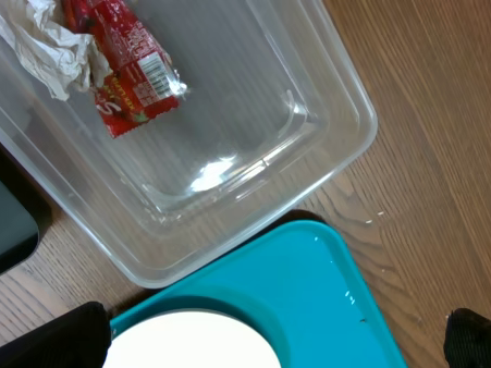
aligned with the red wrapper at <140, 92> within 5 cm? Write 1 for yes and 0 for no.
0

how much further does the gripper need to advance to be level with the red wrapper at <140, 92>
I need it in cm.
20.2

